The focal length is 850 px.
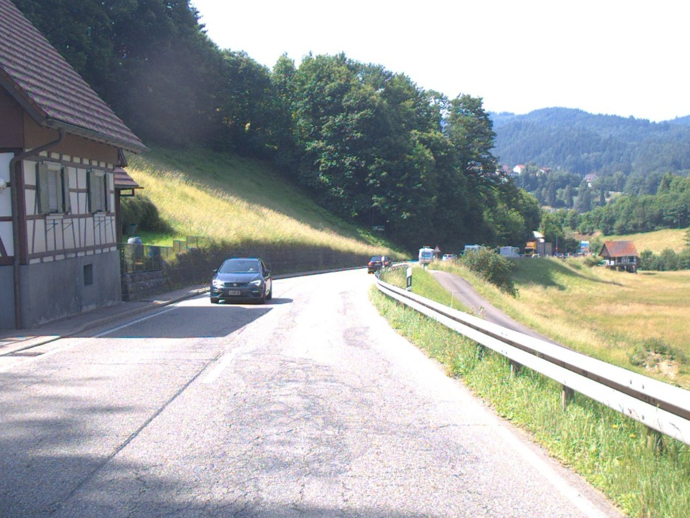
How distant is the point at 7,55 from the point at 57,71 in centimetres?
459

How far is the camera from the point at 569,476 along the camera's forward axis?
6.20 meters

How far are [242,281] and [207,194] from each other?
148ft

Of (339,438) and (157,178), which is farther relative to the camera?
(157,178)

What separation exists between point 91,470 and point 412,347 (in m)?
9.71

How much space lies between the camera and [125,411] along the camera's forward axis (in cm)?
833

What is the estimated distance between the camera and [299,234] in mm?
69689

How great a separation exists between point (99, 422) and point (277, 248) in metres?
55.8

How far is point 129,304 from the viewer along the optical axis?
80.2 feet

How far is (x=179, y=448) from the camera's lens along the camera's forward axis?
22.2 feet

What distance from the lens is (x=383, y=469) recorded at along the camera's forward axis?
6268 millimetres

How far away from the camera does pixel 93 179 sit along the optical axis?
22.1 m

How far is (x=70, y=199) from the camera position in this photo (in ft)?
65.7

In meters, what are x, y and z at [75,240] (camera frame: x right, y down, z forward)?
(-6.54, -0.44, 20.54)

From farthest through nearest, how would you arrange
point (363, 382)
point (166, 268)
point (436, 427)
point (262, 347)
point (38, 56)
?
point (166, 268) > point (38, 56) > point (262, 347) > point (363, 382) > point (436, 427)

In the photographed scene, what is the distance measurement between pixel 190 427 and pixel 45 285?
11.5 m

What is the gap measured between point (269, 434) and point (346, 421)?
1.04 meters

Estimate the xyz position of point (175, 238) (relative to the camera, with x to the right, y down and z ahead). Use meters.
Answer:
(-9.06, -1.07, 45.53)

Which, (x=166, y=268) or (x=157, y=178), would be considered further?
(x=157, y=178)

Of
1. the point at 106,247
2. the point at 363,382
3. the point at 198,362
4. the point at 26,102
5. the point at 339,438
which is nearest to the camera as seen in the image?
the point at 339,438

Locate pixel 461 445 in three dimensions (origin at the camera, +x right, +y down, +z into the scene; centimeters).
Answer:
(98, 149, 720)

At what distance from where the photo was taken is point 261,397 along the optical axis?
30.9 ft
